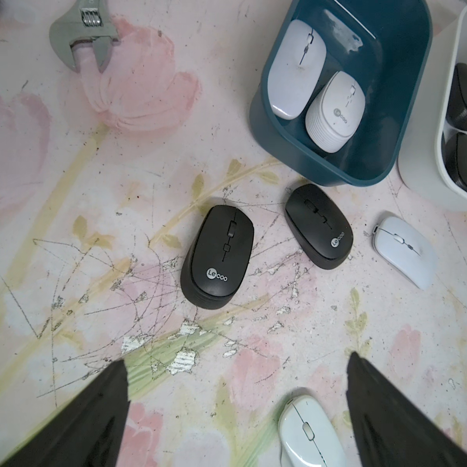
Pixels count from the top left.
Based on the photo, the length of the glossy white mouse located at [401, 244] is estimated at 3.9in.
